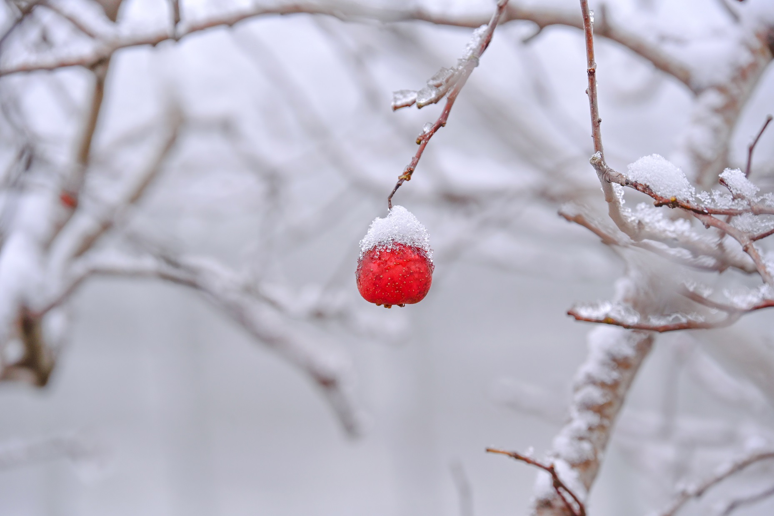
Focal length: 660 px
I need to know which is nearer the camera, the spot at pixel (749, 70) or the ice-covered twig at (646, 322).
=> Of the spot at pixel (749, 70) and the ice-covered twig at (646, 322), the camera is closer to the ice-covered twig at (646, 322).
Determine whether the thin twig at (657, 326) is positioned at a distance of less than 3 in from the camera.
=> Nope
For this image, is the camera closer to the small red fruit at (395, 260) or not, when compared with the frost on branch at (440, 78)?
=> Nope
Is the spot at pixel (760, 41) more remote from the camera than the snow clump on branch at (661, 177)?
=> Yep
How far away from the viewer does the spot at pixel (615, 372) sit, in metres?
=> In this image, the depth of the spot at pixel (615, 372) is roughly 0.234 m.
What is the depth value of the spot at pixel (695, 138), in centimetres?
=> The spot at pixel (695, 138) has a depth from the camera of 27.7 cm.
